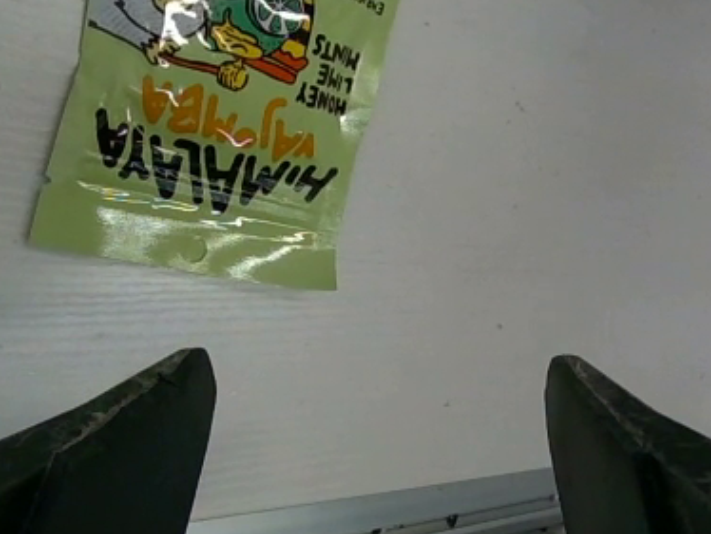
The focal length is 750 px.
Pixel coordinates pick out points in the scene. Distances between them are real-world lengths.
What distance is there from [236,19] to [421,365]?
0.14 metres

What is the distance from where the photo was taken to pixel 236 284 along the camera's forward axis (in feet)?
0.78

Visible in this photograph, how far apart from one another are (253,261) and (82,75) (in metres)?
0.07

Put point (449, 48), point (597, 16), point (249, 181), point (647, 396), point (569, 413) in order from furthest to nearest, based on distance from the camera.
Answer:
1. point (647, 396)
2. point (597, 16)
3. point (449, 48)
4. point (249, 181)
5. point (569, 413)

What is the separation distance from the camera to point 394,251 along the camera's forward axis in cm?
26.3

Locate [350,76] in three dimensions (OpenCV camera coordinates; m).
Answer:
(-0.001, -0.059, 0.234)

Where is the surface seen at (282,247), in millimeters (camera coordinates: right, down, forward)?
(-23, -6, 236)

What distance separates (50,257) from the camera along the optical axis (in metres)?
0.21

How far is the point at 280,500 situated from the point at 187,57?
154mm

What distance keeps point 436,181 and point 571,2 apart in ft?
0.28

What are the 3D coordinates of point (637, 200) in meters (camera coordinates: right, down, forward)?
(0.124, -0.029, 0.321)

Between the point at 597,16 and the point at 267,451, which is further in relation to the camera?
the point at 597,16

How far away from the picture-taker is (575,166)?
297 mm

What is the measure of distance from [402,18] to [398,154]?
0.04 metres

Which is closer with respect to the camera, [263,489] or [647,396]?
[263,489]

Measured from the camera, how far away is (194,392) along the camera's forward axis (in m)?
0.14

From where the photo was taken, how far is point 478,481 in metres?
0.32

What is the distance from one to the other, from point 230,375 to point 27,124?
0.10 m

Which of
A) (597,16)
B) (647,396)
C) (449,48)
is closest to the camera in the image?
(449,48)

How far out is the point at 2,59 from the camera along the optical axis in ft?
0.62

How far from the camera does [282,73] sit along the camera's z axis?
0.719 ft

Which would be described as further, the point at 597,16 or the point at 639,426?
the point at 597,16

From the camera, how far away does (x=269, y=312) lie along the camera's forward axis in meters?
0.24
